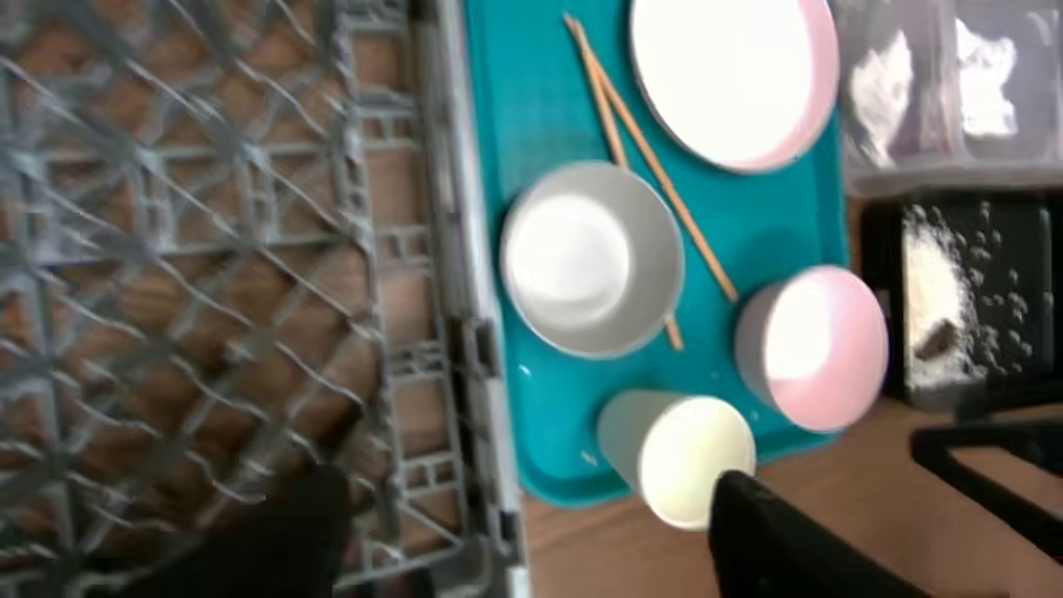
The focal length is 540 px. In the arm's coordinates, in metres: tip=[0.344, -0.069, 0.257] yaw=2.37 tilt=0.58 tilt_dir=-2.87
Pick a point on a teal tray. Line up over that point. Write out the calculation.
Teal tray: at (769, 216)
Going straight down, the gripper lands at: (403, 368)
Error right in the picture ≈ 0.284 m
Error up in the picture ≈ 0.115 m
Picture right, in the arm's axes = (cos(yaw), sin(yaw)) = (cos(2.37), sin(2.37)) = (-0.717, 0.697)
Picture up, in the arm's axes = (-sin(yaw), cos(yaw)) = (-0.697, -0.717)
Move = error right × picture right + error up × picture up = 0.284 × (-0.717, 0.697) + 0.115 × (-0.697, -0.717) = (-0.284, 0.115) m
Goal = tip + move = (0.344, -0.069) + (-0.284, 0.115) = (0.060, 0.046) m
Distance to move = √((-0.284)² + 0.115²) = 0.306 m
Lined up before moving (within 0.02 m)? 0.306 ≥ 0.02, so no
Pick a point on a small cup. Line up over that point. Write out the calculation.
Small cup: at (673, 437)
Going straight down, the gripper lands at: (403, 368)
Error right in the picture ≈ 0.146 m
Error up in the picture ≈ -0.037 m
Picture right, in the arm's axes = (cos(yaw), sin(yaw)) = (cos(2.37), sin(2.37)) = (-0.717, 0.697)
Picture up, in the arm's axes = (-sin(yaw), cos(yaw)) = (-0.697, -0.717)
Move = error right × picture right + error up × picture up = 0.146 × (-0.717, 0.697) + (-0.037) × (-0.697, -0.717) = (-0.079, 0.128) m
Goal = tip + move = (0.344, -0.069) + (-0.079, 0.128) = (0.265, 0.059) m
Distance to move = √((-0.079)² + 0.128²) = 0.150 m
Lined up before moving (within 0.02 m)? 0.150 ≥ 0.02, so no
